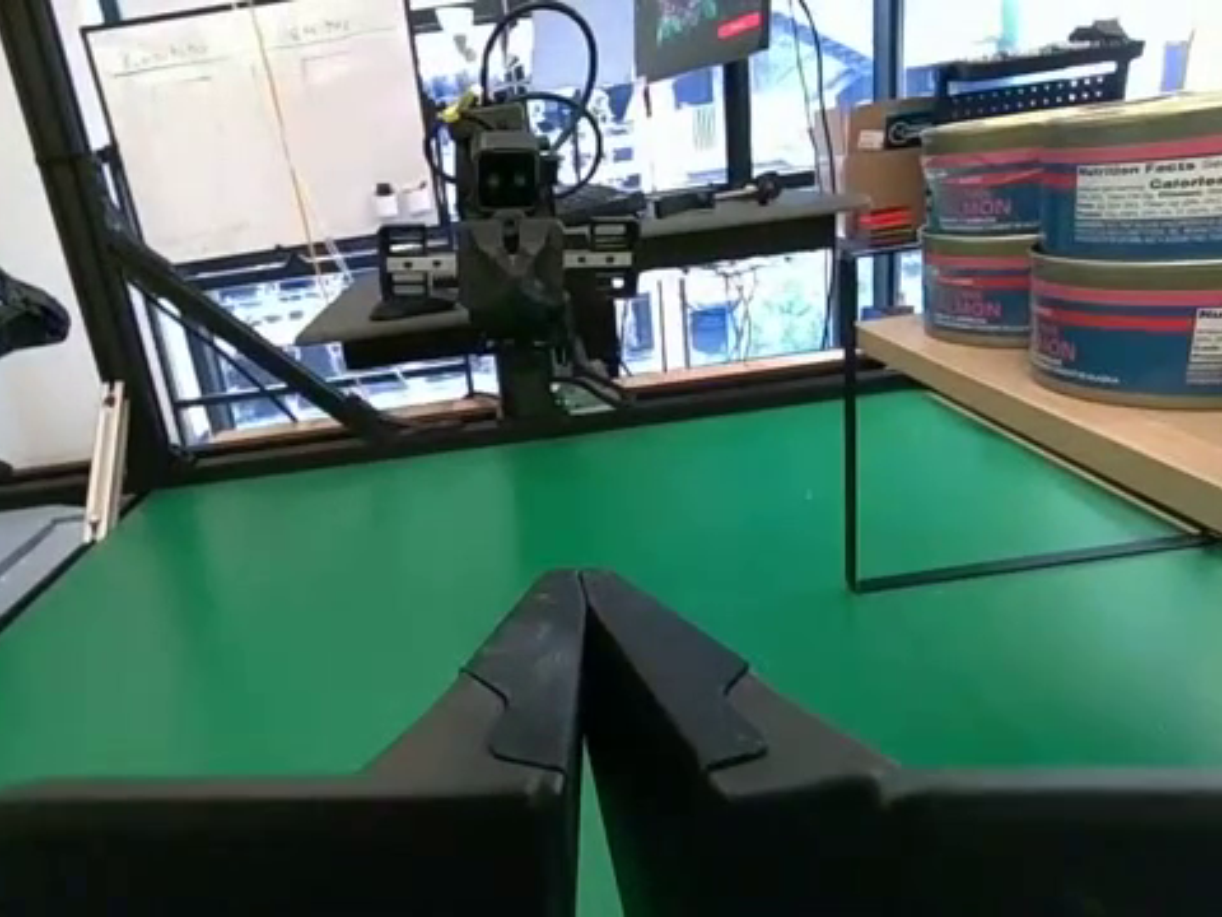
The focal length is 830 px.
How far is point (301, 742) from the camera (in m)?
0.40
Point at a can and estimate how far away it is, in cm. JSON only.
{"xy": [1174, 332], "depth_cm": 24.9}
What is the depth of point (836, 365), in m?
0.83
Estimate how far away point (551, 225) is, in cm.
57.1
